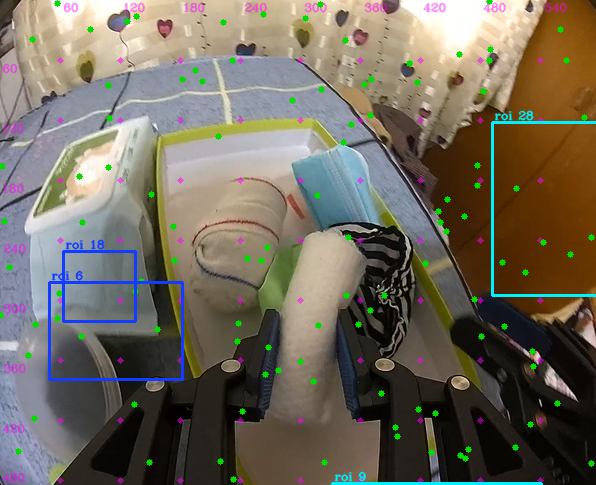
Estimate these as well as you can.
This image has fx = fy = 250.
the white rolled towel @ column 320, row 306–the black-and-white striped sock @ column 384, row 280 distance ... 49 mm
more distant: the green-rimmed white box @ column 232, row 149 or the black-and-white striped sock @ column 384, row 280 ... the green-rimmed white box
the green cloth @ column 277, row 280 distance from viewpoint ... 128 mm
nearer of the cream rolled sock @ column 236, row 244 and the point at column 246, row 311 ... the cream rolled sock @ column 236, row 244
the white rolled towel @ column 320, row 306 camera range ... 111 mm
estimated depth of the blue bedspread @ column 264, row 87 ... 322 mm
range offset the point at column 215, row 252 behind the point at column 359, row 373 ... 51 mm
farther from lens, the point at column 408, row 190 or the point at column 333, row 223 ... the point at column 408, row 190
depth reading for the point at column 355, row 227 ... 148 mm
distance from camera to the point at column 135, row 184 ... 119 mm
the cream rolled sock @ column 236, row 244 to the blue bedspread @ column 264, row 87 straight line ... 304 mm
